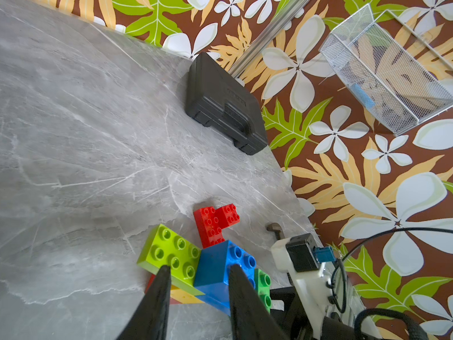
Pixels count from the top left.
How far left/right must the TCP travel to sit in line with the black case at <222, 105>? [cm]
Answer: 5.1 centimeters right
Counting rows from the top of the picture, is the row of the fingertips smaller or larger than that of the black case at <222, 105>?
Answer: Larger
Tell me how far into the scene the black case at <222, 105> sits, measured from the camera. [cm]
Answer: Approximately 42.0 centimeters
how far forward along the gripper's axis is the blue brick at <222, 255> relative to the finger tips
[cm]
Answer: Approximately 4.4 centimeters
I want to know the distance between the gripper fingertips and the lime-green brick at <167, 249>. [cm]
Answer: Approximately 7.2 centimeters
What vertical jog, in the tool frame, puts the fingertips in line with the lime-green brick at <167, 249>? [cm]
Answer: 4.2 centimeters down
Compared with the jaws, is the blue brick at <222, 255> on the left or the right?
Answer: Right
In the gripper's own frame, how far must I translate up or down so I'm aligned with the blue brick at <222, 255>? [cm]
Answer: 3.9 centimeters down
